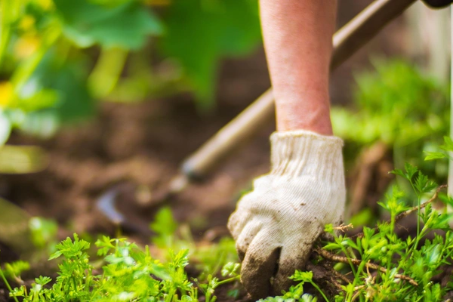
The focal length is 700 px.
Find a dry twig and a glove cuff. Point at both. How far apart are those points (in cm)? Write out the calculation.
Dry twig: at (359, 262), depth ≈ 72.3 cm
Glove cuff: at (306, 155), depth ≈ 74.8 cm
Offset across the image ≈ 12.2 cm
Depth offset = 74.8 - 72.3 = 2.5 cm
Straight-line distance = sqrt(offset across the image^2 + depth offset^2) = sqrt(12.2^2 + 2.5^2) = 12.5 cm
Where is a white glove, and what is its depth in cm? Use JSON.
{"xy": [288, 209], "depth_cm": 72.9}
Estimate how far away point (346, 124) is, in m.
1.176
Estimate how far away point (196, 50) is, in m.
1.379
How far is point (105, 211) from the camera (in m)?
1.114
